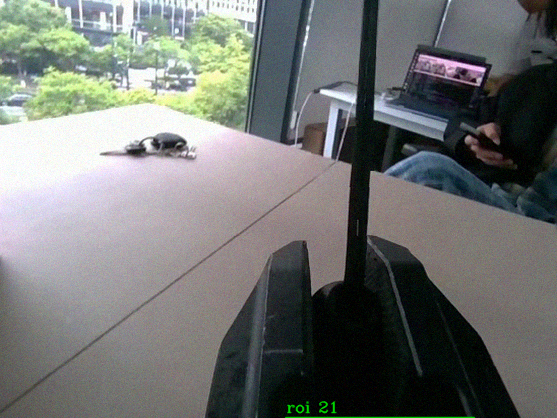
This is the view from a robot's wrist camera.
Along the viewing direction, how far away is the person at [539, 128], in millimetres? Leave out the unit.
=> 918
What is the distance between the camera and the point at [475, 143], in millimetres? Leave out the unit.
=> 944
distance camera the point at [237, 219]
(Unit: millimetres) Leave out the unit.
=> 407
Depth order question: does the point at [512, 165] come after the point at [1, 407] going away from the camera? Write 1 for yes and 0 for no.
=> 1
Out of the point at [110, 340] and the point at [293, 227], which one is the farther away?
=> point at [293, 227]
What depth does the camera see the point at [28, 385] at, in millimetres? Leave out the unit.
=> 213
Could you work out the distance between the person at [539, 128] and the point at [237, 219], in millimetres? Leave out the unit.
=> 855
